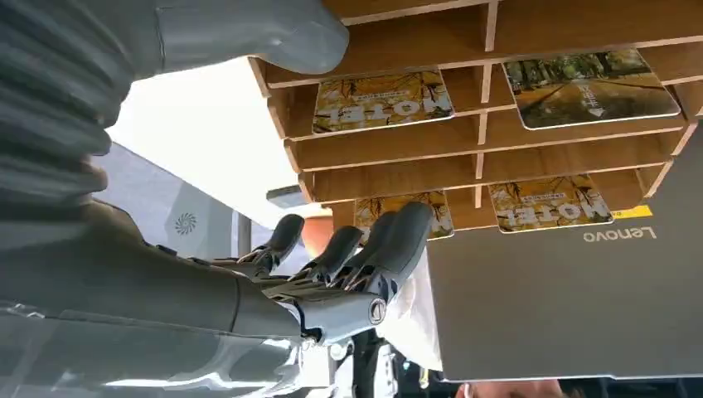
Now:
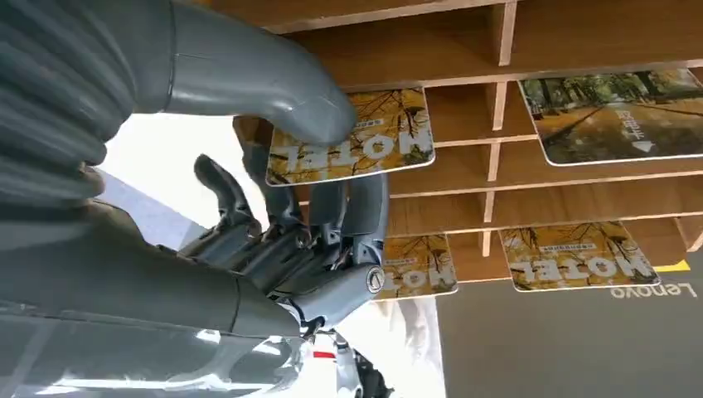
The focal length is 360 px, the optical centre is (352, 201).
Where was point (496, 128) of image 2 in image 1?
[483, 101]
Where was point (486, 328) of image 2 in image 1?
[477, 274]
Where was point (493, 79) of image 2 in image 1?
[481, 62]
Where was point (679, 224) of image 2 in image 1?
[638, 174]
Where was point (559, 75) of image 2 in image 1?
[534, 58]
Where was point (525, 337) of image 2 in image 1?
[511, 280]
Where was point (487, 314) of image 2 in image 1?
[478, 262]
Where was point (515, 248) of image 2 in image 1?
[501, 199]
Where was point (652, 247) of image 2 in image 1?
[616, 195]
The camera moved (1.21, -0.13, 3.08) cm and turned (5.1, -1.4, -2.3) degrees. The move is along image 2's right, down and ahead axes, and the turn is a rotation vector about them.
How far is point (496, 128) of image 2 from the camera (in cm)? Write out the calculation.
Same point in image 1: (483, 101)
Lens distortion: small
Corrected for the turn = (483, 101) rotated by (-5.1, 1.4, 2.3) degrees = (494, 139)
Parallax in y = 139 - 128 = 11 px
Pixels from centre = 139 - 201 = -62 px
Depth = (focal length * move down - pixels from centre * move ahead) / parallax = (360 * (-0.13) - (-62) * 3.08) / 11 = (-46.8 - (-190.96)) / 11 = 144.16 / 11 = 13.1 cm
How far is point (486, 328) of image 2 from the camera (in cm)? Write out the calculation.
Same point in image 1: (477, 274)
Lens distortion: small
Corrected for the turn = (477, 274) rotated by (-5.1, 1.4, 2.3) degrees = (486, 314)
Parallax in y = 314 - 328 = -14 px
Pixels from centre = 314 - 201 = 113 px
Depth = (focal length * move down - pixels from centre * move ahead) / parallax = (360 * (-0.13) - 113 * 3.08) / (-14) = (-46.8 - 348.04) / (-14) = -394.84 / (-14) = 28.2 cm
